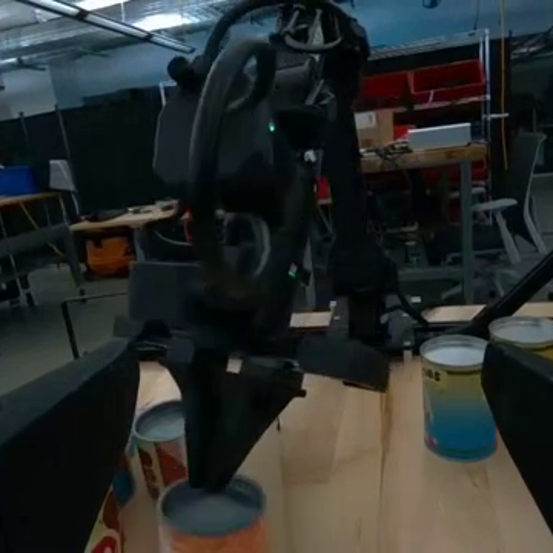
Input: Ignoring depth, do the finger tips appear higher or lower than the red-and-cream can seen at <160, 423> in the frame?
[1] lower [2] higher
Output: 2
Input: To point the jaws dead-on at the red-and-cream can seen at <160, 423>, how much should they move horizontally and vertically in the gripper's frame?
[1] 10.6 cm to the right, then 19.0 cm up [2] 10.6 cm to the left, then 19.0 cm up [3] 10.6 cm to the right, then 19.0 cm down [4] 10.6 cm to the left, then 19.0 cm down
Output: 4
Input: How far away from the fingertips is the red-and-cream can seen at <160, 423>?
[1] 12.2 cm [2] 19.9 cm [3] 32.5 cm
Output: 3
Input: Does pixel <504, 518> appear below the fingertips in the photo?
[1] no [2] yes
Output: 2
